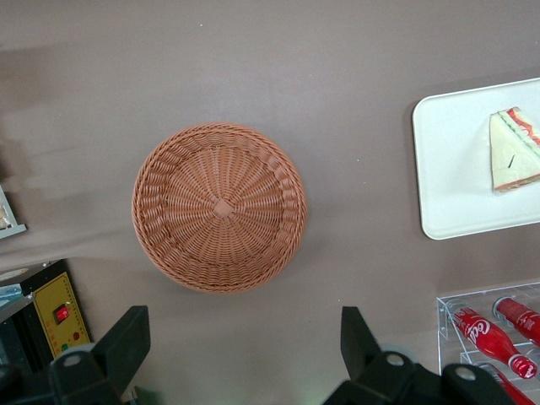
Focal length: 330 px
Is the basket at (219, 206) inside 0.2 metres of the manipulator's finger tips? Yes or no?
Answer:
no
